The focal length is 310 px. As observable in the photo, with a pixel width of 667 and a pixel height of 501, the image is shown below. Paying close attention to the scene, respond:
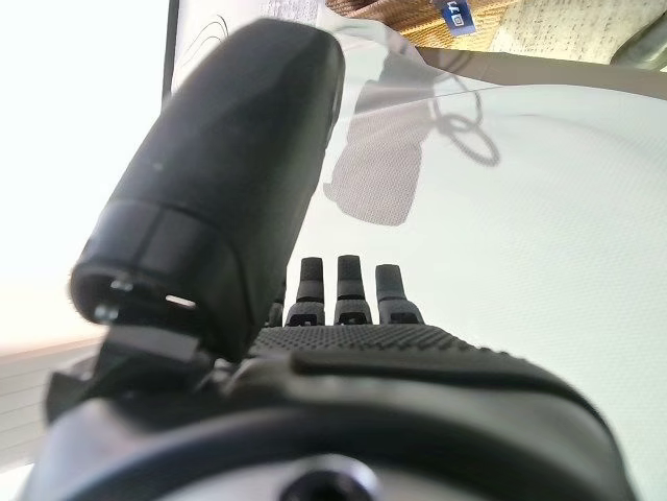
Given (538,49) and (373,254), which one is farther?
(538,49)

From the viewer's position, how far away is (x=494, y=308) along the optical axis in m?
0.263

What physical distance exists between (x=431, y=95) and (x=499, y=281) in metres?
0.253

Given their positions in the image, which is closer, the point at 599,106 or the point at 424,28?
the point at 599,106

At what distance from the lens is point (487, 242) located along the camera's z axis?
0.916 feet

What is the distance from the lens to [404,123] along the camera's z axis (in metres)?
0.383

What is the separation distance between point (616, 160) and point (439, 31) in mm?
526

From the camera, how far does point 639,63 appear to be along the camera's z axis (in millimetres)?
519

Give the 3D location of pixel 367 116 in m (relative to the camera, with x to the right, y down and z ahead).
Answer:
(0.079, -0.177, 0.423)

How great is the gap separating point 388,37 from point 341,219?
12.59 inches

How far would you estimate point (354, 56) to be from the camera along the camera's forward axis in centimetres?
49.1

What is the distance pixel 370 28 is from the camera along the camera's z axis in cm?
53.4

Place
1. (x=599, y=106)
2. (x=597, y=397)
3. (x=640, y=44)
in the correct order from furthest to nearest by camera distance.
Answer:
(x=640, y=44) → (x=599, y=106) → (x=597, y=397)

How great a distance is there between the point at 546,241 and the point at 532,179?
0.199 ft

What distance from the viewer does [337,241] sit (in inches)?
16.09

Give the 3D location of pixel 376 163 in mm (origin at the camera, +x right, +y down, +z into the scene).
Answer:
(84, -105, 388)

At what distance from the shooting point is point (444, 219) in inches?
12.24

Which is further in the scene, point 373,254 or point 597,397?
point 373,254

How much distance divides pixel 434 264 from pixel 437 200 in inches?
2.63

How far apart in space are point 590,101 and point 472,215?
165mm

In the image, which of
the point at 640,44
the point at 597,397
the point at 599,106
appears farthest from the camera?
the point at 640,44

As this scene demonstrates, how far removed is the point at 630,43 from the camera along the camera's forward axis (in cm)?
52.4

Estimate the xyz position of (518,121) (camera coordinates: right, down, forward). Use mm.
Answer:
(208, -126, 313)
